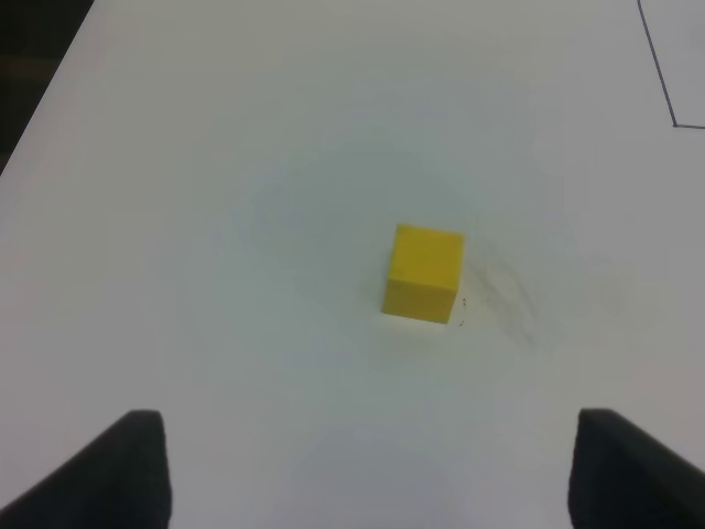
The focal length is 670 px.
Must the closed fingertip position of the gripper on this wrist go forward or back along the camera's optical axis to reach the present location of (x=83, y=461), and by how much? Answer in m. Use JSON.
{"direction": "back", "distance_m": 0.028}

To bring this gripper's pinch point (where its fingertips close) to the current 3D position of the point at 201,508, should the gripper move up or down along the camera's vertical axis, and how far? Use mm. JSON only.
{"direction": "down", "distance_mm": 74}

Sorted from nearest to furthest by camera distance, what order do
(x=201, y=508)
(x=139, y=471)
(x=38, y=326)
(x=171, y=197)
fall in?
(x=139, y=471) → (x=201, y=508) → (x=38, y=326) → (x=171, y=197)

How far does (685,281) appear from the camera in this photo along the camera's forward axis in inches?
14.72

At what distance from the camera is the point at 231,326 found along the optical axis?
34.5 centimetres

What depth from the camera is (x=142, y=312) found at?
34.7 centimetres

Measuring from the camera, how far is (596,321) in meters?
0.356

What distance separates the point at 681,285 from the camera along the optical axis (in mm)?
372

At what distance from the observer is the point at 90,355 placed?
332 mm

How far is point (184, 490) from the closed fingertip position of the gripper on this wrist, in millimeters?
201

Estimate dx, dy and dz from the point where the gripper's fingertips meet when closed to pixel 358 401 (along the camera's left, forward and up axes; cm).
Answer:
(0.3, 20.1, -3.4)

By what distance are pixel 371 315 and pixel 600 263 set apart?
13.5cm

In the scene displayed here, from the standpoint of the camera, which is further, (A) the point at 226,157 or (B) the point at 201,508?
(A) the point at 226,157

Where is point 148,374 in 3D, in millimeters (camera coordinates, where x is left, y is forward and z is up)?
(103, 328, -51)

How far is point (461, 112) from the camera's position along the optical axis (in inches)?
17.44

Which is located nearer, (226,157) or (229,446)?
(229,446)

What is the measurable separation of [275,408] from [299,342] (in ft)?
0.121

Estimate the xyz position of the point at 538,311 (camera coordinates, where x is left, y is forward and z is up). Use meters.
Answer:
(-0.096, 0.358, -0.023)

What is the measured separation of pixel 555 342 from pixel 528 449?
62 millimetres

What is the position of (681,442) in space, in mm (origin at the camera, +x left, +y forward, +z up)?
(-153, 321, -83)

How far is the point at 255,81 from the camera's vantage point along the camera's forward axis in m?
0.453

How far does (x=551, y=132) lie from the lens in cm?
43.6

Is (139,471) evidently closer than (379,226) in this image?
Yes

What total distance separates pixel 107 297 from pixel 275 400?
0.351 ft

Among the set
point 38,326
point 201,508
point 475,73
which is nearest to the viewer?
point 201,508

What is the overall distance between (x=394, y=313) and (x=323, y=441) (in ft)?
0.252

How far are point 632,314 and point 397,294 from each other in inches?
5.17
